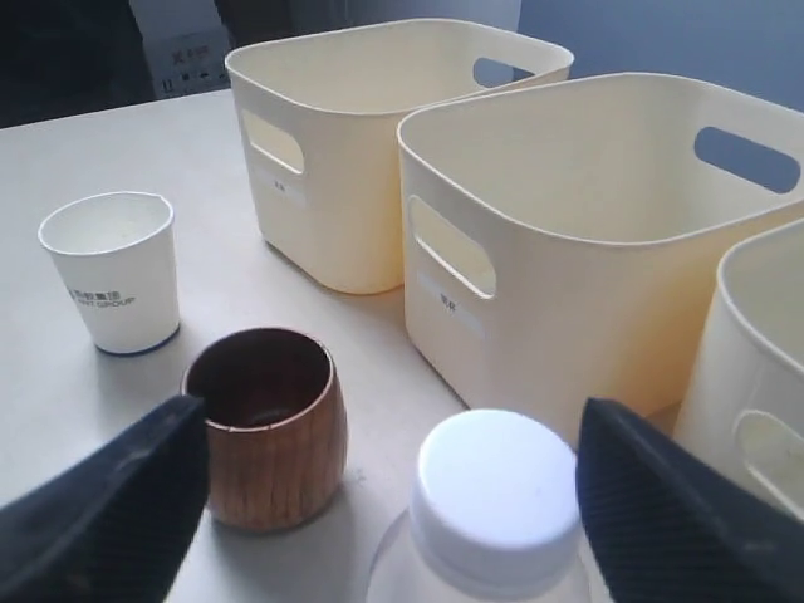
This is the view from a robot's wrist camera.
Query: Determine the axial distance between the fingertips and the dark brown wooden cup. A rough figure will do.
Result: About 7 inches
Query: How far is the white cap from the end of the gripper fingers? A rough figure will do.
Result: About 1 inch
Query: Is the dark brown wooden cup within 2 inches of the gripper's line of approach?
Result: No
